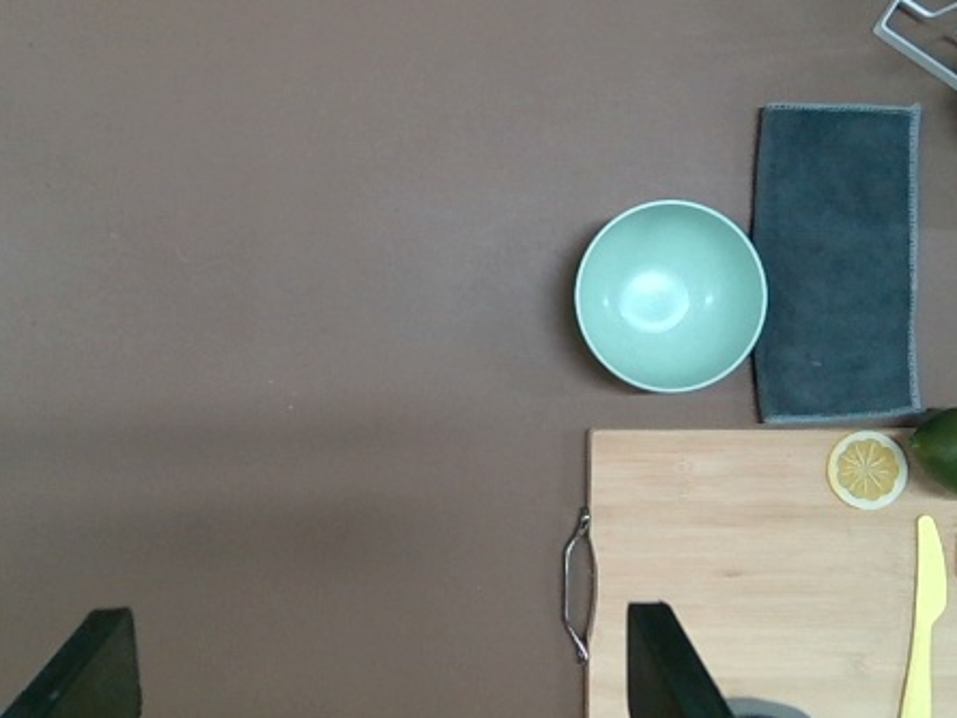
Input: Suppose the photo fades out column by column, beginning on the left. Is the wooden cutting board at 786,581 gone before the middle of the picture? Format: JSON
Output: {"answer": "no"}
Input: Which half of the picture (right or left) would you mask so that the wooden cutting board at 786,581 disappears? Format: JSON
Output: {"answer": "right"}
